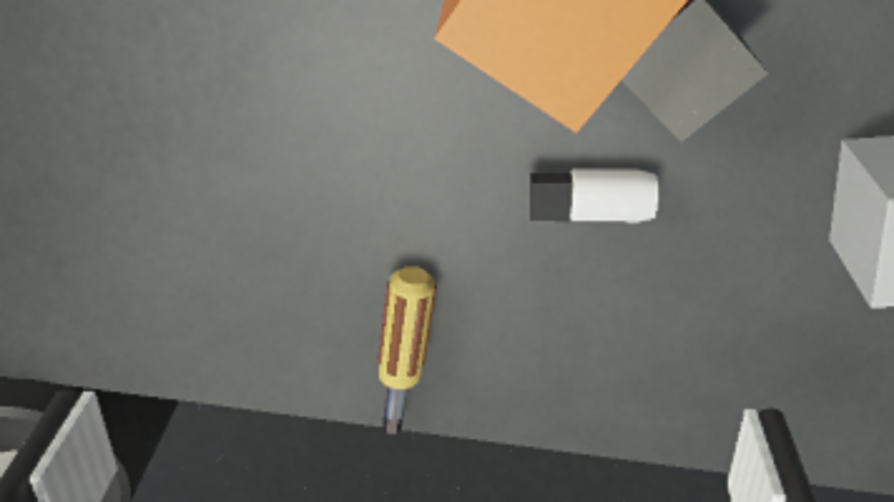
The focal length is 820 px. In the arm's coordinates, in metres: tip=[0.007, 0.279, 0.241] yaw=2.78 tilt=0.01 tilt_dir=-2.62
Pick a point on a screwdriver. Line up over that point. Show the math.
Screwdriver: pixel (405, 337)
Spot straight below the gripper: (475, 11)
Offset right in the image: about -0.026 m
Offset up in the image: about -0.133 m
Image right, in the arm's axes = (cos(yaw), sin(yaw)) = (cos(2.78), sin(2.78)) = (-0.935, 0.354)
Image up, in the arm's axes = (-sin(yaw), cos(yaw)) = (-0.354, -0.935)
Move = offset right * image right + offset up * image up = -0.026 * (-0.935, 0.354) + (-0.133) * (-0.354, -0.935) = (0.071, 0.115) m
Target = tip + move = (0.007, 0.279) + (0.071, 0.115) = (0.078, 0.394) m
Distance to move = sqrt(0.071^2 + 0.115^2) = 0.135 m
Lined up to begin with (within 0.02 m)? 0.135 >= 0.02, so no
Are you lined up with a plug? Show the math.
Plug: pixel (593, 194)
Spot straight below the gripper: (475, 11)
Offset right in the image: about 0.046 m
Offset up in the image: about -0.064 m
Image right, in the arm's axes = (cos(yaw), sin(yaw)) = (cos(2.78), sin(2.78)) = (-0.935, 0.354)
Image up, in the arm's axes = (-sin(yaw), cos(yaw)) = (-0.354, -0.935)
Move = offset right * image right + offset up * image up = 0.046 * (-0.935, 0.354) + (-0.064) * (-0.354, -0.935) = (-0.020, 0.076) m
Target = tip + move = (0.007, 0.279) + (-0.020, 0.076) = (-0.013, 0.355) m
Distance to move = sqrt((-0.020)^2 + 0.076^2) = 0.079 m
Lined up (within 0.02 m)? 0.079 >= 0.02, so no
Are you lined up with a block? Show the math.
Block: pixel (694, 66)
Spot straight below the gripper: (475, 11)
Offset right in the image: about 0.070 m
Offset up in the image: about -0.004 m
Image right, in the arm's axes = (cos(yaw), sin(yaw)) = (cos(2.78), sin(2.78)) = (-0.935, 0.354)
Image up, in the arm's axes = (-sin(yaw), cos(yaw)) = (-0.354, -0.935)
Move = offset right * image right + offset up * image up = 0.070 * (-0.935, 0.354) + (-0.004) * (-0.354, -0.935) = (-0.064, 0.029) m
Target = tip + move = (0.007, 0.279) + (-0.064, 0.029) = (-0.057, 0.308) m
Distance to move = sqrt((-0.064)^2 + 0.029^2) = 0.070 m
Lined up (within 0.02 m)? 0.070 >= 0.02, so no
